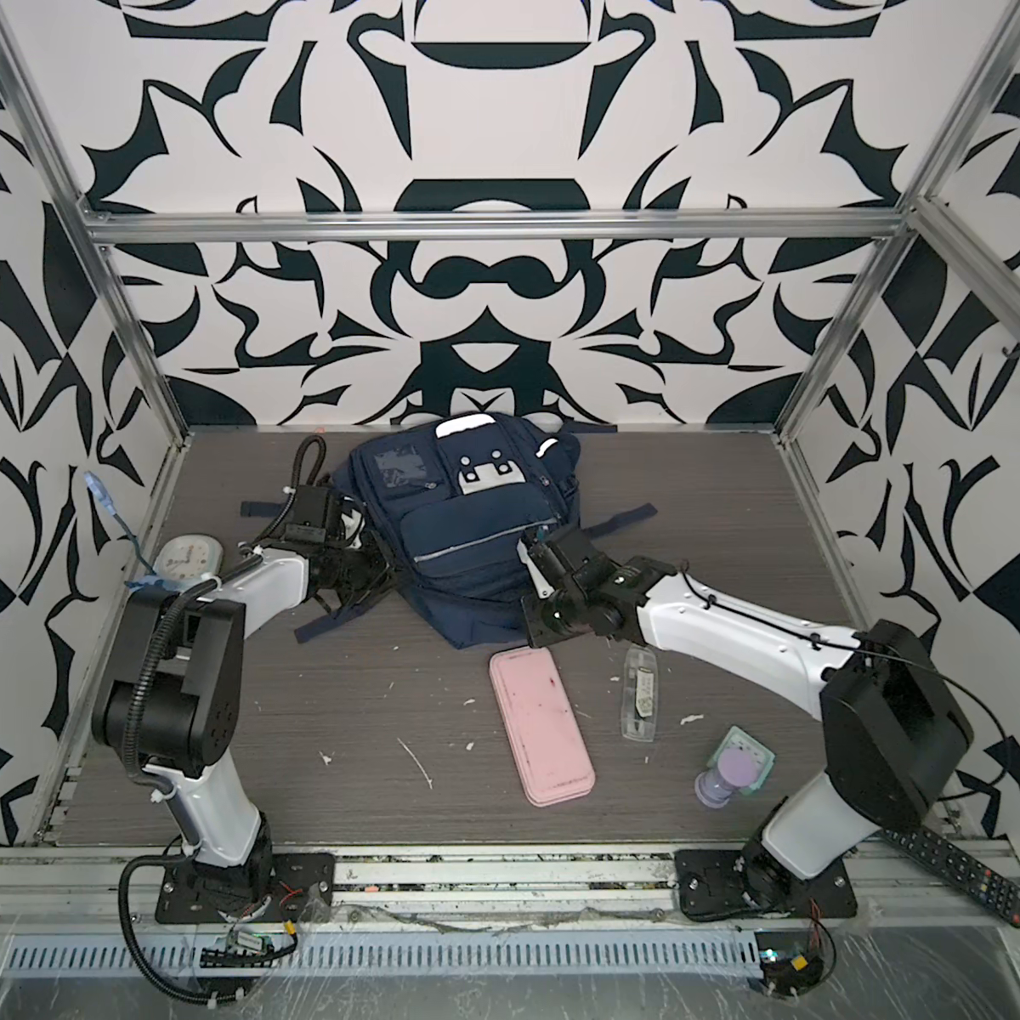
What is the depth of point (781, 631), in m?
0.524
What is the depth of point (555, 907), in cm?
74.5
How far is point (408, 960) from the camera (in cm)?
71.5
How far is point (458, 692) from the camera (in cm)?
91.3
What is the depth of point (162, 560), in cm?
101.9
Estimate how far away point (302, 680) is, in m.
0.925
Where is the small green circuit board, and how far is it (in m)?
(790, 963), 0.717 m
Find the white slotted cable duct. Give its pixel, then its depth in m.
(650, 949), 0.723 m
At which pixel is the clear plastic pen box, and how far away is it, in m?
(639, 665), 0.928 m
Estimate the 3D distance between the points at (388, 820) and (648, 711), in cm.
37.1
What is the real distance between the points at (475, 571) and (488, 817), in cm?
32.3
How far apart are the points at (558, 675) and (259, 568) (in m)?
0.470
